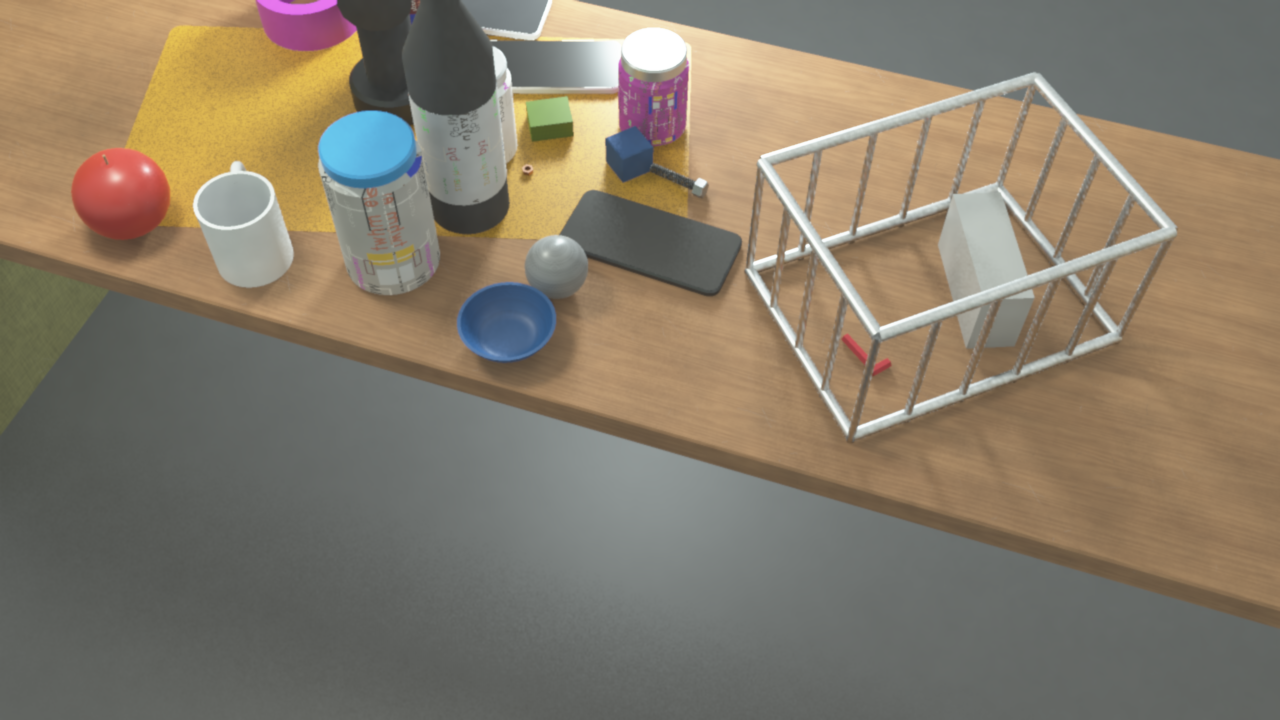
What is the depth value of the bolt located at x=681, y=180?
(A) 238 cm
(B) 122 cm
(B)

What is the depth value of the ball located at x=556, y=266?
(A) 65 cm
(B) 110 cm
(C) 186 cm
(D) 39 cm
(B)

What is the depth value of the phone located at x=653, y=242?
(A) 432 cm
(B) 117 cm
(C) 225 cm
(D) 61 cm
(B)

What is the depth value of the mug located at x=252, y=242?
(A) 65 cm
(B) 111 cm
(C) 39 cm
(D) 187 cm
(B)

What is the depth value of the surface at x=654, y=236?
(A) 176 cm
(B) 118 cm
(C) 396 cm
(D) 264 cm
(B)

What is the depth value of the surface at x=461, y=283?
(A) 115 cm
(B) 77 cm
(C) 51 cm
(A)

